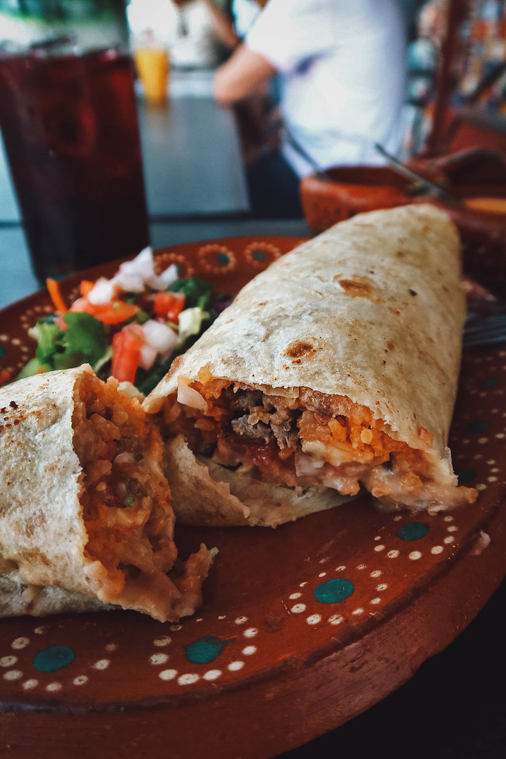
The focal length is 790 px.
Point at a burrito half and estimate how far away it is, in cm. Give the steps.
Position in the image: (328, 373)
Edge pixels: (176, 510), (458, 255)
Size in pixels = √((458 − 176)² + (510 − 255)²) = 380 px
True size ≈ 10.4 cm
Distance = focal length × true size / size in pixels = 790 × 10.4 / 380 = 21.6 cm
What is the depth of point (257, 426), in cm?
21.7
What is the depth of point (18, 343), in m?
0.28
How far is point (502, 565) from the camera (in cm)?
18.8
